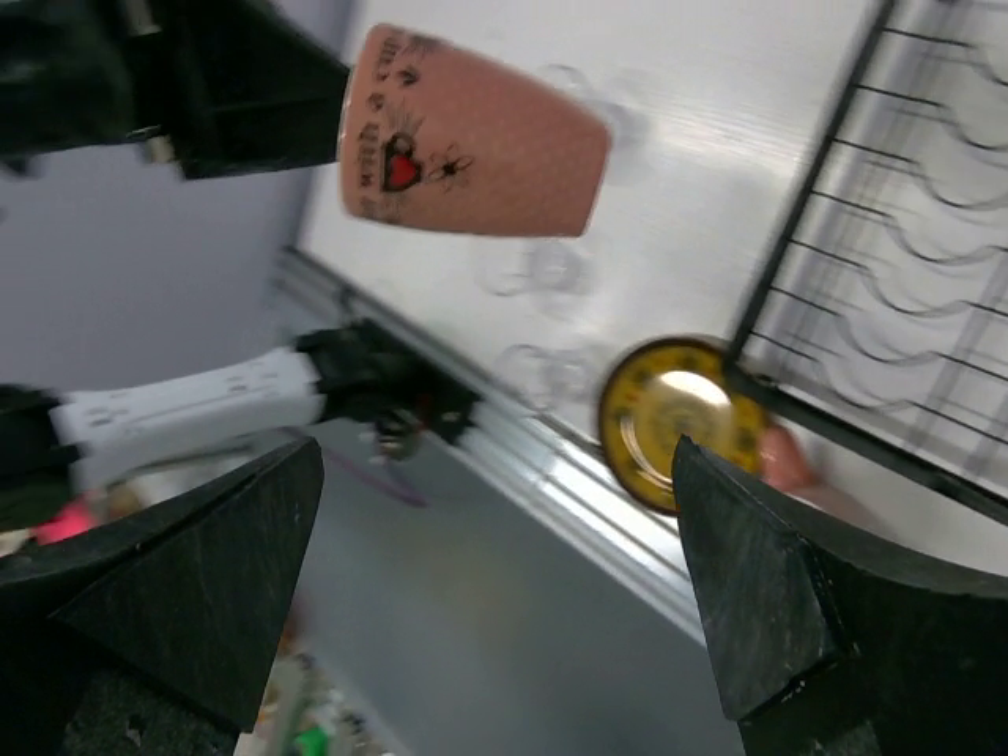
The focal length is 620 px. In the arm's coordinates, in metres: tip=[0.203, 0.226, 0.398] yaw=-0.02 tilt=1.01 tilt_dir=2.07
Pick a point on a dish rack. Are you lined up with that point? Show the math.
Dish rack: at (873, 329)
Where the gripper would land if lowered vertically: (839, 380)
Error right in the picture: about 0.020 m
Error up in the picture: about 0.035 m
Picture right, in the arm's axes = (cos(yaw), sin(yaw)) = (cos(-0.02), sin(-0.02)) = (1.000, -0.020)
Picture up, in the arm's axes = (-sin(yaw), cos(yaw)) = (0.020, 1.000)
Move = error right * picture right + error up * picture up = 0.020 * (1.000, -0.020) + 0.035 * (0.020, 1.000) = (0.021, 0.035) m
Goal = tip + move = (0.203, 0.226) + (0.021, 0.035) = (0.224, 0.261) m
Distance to move = sqrt(0.021^2 + 0.035^2) = 0.041 m
Lined up (within 0.02 m)? 0.041 >= 0.02, so no
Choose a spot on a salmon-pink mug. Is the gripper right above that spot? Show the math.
Salmon-pink mug: at (457, 142)
Where the gripper would land if lowered vertically: (839, 380)
Error right in the picture: about -0.046 m
Error up in the picture: about 0.092 m
Picture right, in the arm's axes = (cos(yaw), sin(yaw)) = (cos(-0.02), sin(-0.02)) = (1.000, -0.020)
Picture up, in the arm's axes = (-sin(yaw), cos(yaw)) = (0.020, 1.000)
Move = error right * picture right + error up * picture up = -0.046 * (1.000, -0.020) + 0.092 * (0.020, 1.000) = (-0.044, 0.093) m
Goal = tip + move = (0.203, 0.226) + (-0.044, 0.093) = (0.159, 0.319) m
Distance to move = sqrt((-0.044)^2 + 0.093^2) = 0.103 m
Lined up (within 0.02 m)? 0.103 >= 0.02, so no
